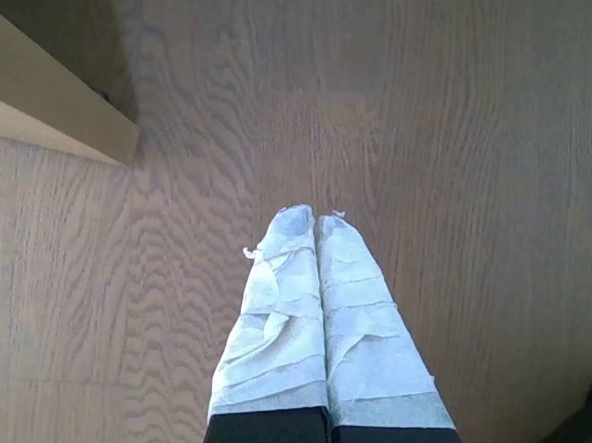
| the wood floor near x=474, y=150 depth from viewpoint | 0.611 m. |
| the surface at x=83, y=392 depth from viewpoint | 0.572 m. |
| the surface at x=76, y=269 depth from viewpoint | 0.577 m. |
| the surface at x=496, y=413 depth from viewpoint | 0.595 m. |
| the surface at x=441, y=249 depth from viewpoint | 0.603 m. |
